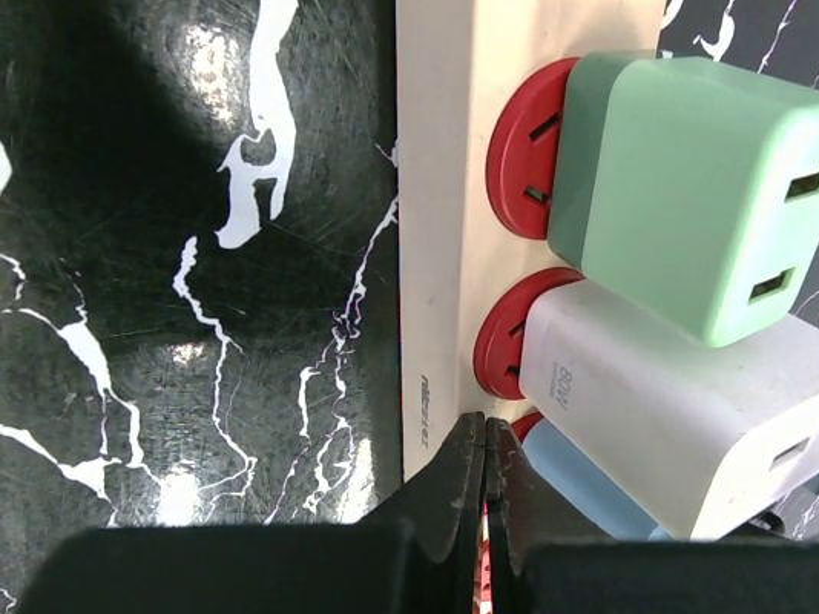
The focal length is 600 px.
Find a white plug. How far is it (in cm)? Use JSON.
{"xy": [707, 435], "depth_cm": 10.5}
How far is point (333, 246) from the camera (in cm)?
13.7
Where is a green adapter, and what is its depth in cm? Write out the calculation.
Pixel: (700, 171)
Endpoints: (656, 314), (727, 66)
Apparent span = sqrt((727 - 656)^2 + (314 - 66)^2) = 258 px
Actual span: about 4.3 cm
Distance = focal length * actual span / apparent span = 600 * 4.3 / 258 = 10.0 cm
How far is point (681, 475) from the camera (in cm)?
11.1
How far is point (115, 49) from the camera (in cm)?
9.6
